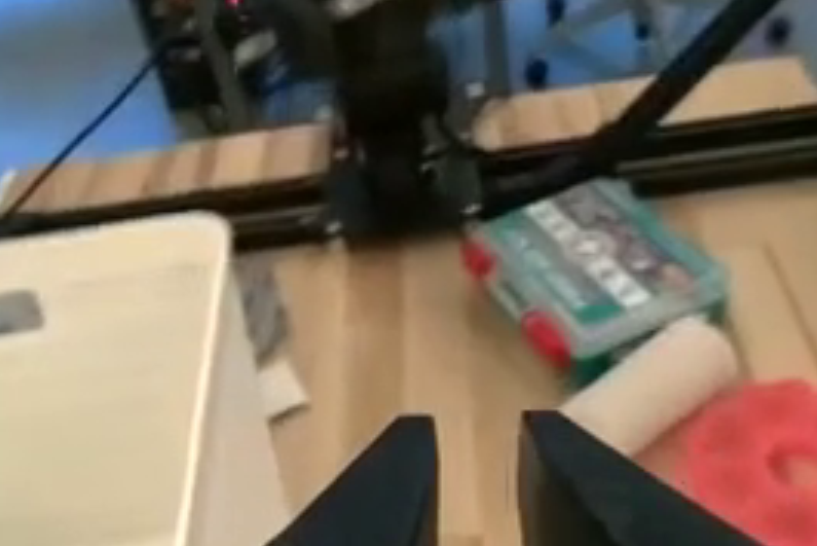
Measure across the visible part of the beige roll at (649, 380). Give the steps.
Actual size: about 4.4 cm
Edge pixels: (631, 356), (677, 418)
Apparent size = sqrt((677 - 631)^2 + (418 - 356)^2) = 77 px
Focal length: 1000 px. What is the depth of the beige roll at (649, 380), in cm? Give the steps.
Distance = focal length * actual size / apparent size = 1000 * 4.4 / 77 = 57.1 cm
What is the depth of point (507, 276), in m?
0.68
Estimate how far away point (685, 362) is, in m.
0.59
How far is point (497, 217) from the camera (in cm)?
78.8
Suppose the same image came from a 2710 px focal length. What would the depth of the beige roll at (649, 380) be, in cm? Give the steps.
Distance = focal length * actual size / apparent size = 2710 * 4.4 / 77 = 154.9 cm
